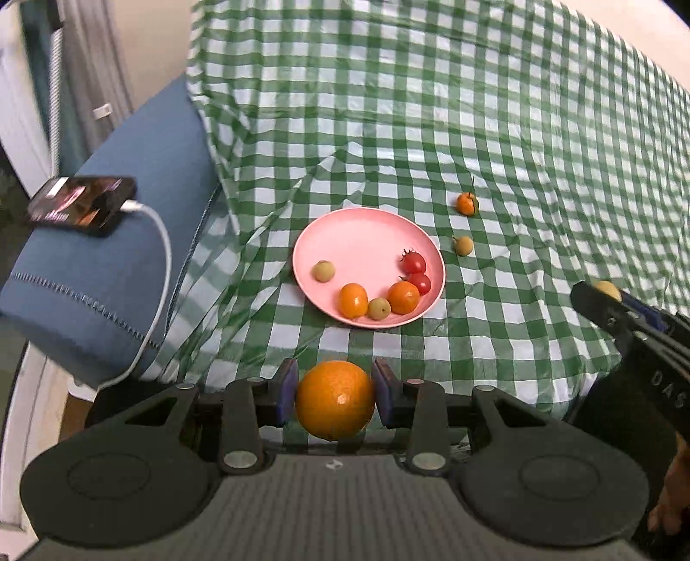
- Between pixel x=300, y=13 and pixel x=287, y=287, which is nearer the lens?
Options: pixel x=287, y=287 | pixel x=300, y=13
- pixel x=287, y=287
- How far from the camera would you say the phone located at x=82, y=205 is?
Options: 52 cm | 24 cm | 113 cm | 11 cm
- 24 cm
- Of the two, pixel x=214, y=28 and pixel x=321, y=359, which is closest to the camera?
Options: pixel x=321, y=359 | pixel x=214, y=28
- pixel x=321, y=359
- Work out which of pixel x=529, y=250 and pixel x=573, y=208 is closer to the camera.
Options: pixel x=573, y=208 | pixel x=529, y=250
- pixel x=529, y=250
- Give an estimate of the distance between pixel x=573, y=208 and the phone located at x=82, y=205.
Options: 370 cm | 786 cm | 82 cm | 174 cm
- 82 cm
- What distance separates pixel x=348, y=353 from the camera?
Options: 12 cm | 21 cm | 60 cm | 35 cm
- 35 cm
